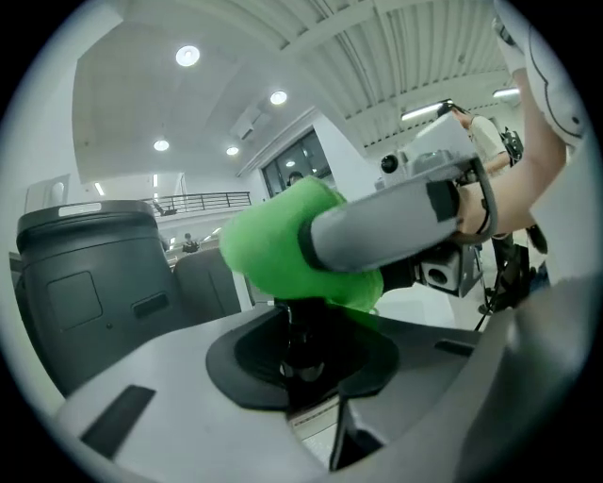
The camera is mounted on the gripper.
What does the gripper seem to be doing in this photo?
handling a soft item
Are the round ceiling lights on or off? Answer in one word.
on
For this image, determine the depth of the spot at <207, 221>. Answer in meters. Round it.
4.9 m
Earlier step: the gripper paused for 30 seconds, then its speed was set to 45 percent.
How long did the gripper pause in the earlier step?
30 seconds
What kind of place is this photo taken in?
a bright indoor room with white walls
